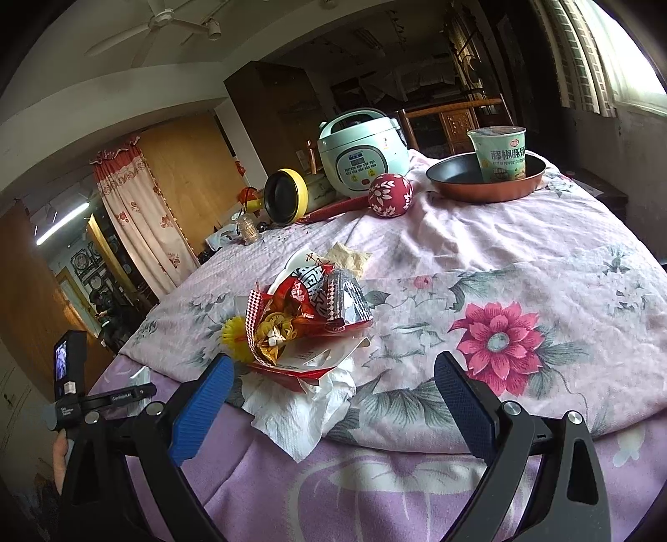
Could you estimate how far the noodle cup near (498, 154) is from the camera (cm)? About 30.4 centimeters.
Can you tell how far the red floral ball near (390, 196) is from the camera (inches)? Maybe 15.9 inches.
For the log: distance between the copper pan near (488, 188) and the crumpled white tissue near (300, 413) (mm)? 392 millimeters
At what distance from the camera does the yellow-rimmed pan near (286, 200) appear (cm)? Roughly 64.1 centimeters.
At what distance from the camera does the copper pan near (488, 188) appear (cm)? Its depth is about 32.8 centimeters.
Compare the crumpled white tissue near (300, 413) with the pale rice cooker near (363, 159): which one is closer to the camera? The crumpled white tissue sits closer.
